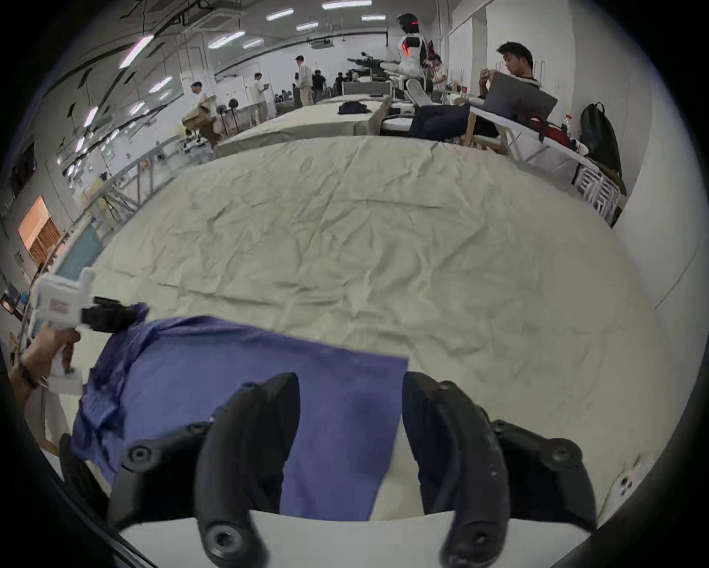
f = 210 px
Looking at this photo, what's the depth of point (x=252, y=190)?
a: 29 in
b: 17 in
b

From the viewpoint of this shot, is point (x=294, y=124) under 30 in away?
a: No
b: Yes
a

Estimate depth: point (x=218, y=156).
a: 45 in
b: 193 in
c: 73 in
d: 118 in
a

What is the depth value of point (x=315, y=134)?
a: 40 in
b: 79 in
a

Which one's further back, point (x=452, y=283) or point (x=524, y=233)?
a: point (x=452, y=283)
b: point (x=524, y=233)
b

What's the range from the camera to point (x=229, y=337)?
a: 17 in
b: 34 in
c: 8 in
c

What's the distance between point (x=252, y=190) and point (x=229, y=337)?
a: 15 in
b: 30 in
a

